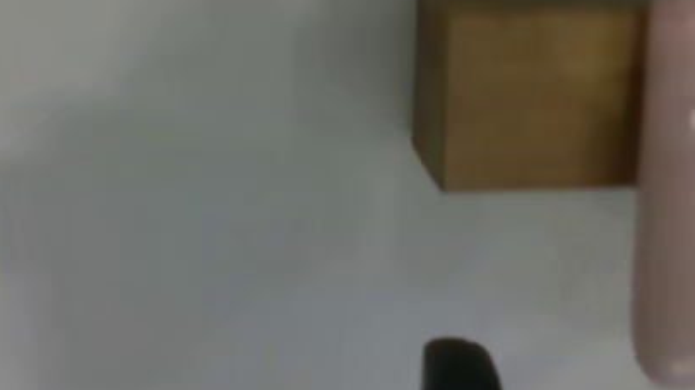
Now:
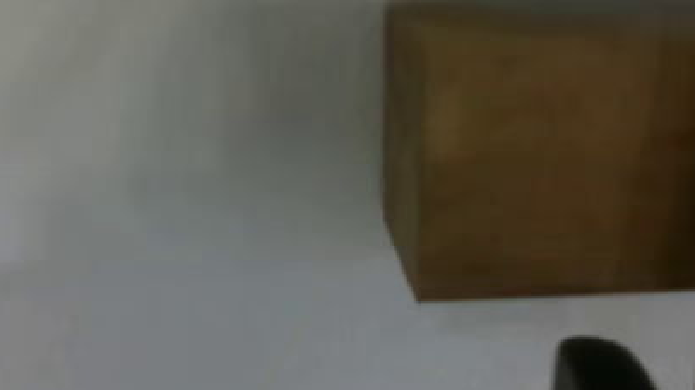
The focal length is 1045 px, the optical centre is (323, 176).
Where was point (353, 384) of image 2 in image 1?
[386, 280]
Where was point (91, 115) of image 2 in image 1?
[198, 72]
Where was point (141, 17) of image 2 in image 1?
[236, 0]
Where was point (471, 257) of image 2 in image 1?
[479, 163]
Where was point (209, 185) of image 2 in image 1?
[282, 125]
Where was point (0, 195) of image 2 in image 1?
[129, 132]
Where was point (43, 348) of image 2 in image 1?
[156, 248]
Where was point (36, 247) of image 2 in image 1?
[154, 171]
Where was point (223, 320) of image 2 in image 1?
[290, 229]
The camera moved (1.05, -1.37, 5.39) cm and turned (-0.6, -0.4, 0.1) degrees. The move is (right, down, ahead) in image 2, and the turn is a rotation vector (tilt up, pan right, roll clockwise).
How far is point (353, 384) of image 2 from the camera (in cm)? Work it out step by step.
Same point in image 1: (386, 280)
Lens distortion: small
With the camera's turn undone = (386, 280) rotated by (0.6, 0.4, -0.1) degrees = (393, 269)
Disparity in y = 269 - 384 = -115 px
Pixels from centre = 269 - 176 = 93 px
Depth = (focal length * move down - pixels from centre * move ahead) / disparity = (1045 * (-1.37) - 93 * 5.39) / (-115) = (-1431.65 - 501.27) / (-115) = -1932.92 / (-115) = 16.8 cm
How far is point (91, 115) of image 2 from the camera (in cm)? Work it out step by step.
Same point in image 1: (198, 72)
Lens distortion: small
With the camera's turn undone = (198, 72) rotated by (0.6, 0.4, -0.1) degrees = (205, 61)
Disparity in x = 205 - 91 = 114 px
Pixels from centre = 205 - 323 = -118 px
Depth = (focal length * move right - pixels from centre * move ahead) / disparity = (1045 * 1.05 - (-118) * 5.39) / 114 = (1097.25 - (-636.02)) / 114 = 1733.27 / 114 = 15.2 cm
